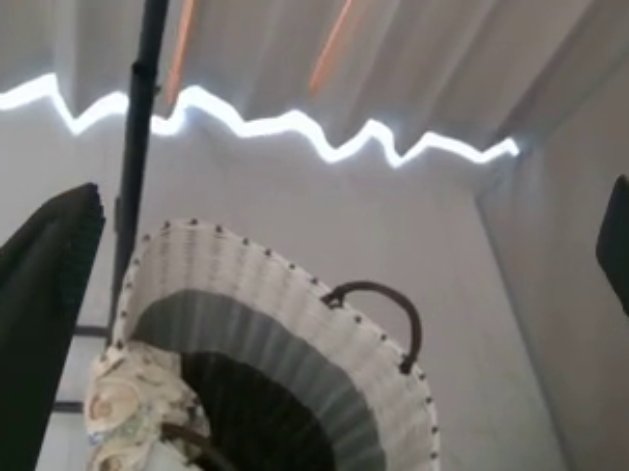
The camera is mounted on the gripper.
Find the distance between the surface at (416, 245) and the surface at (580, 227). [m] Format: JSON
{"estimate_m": 0.364}
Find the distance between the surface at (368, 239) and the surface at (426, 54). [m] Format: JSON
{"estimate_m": 0.432}
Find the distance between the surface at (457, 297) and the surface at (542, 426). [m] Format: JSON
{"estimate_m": 0.327}
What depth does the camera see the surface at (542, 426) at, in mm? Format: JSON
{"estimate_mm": 1446}
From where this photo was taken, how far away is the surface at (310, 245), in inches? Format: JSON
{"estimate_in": 58.9}
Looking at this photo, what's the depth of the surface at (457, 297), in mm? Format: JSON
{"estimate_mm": 1552}
